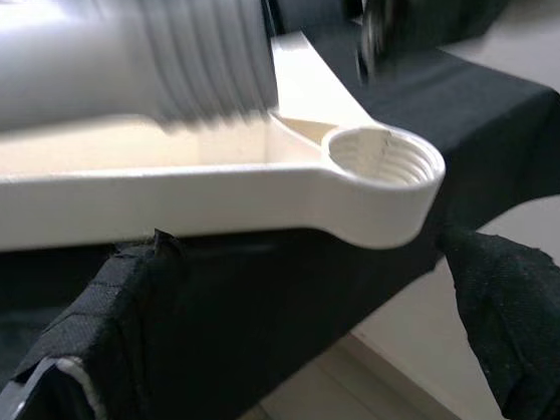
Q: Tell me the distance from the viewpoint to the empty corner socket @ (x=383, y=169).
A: Approximately 223 millimetres
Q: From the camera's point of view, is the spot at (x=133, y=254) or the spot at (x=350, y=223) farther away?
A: The spot at (x=350, y=223)
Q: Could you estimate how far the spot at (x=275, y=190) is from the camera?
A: Approximately 181 millimetres
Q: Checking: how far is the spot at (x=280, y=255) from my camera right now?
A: Approximately 198 millimetres
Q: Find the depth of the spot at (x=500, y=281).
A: Approximately 78 millimetres
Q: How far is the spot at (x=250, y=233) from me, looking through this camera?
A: Approximately 197 millimetres
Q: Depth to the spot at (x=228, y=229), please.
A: Approximately 191 millimetres
